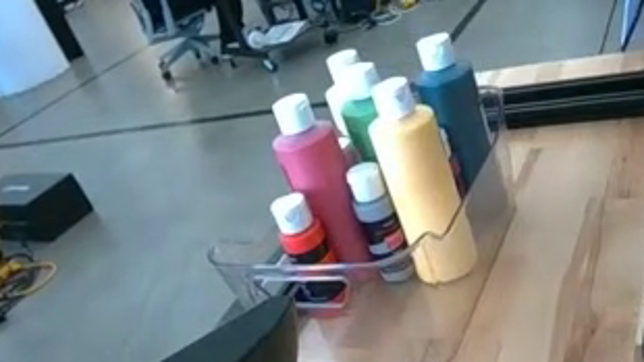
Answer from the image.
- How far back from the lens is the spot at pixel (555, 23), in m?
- 3.418 meters
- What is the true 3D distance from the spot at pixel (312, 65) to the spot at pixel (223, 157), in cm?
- 104.4 centimeters
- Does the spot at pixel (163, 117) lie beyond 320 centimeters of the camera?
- yes
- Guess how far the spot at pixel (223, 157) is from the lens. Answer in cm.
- 339.6 centimeters
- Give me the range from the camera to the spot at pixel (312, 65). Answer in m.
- 4.152 meters
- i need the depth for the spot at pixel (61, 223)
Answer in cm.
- 324.6 centimeters
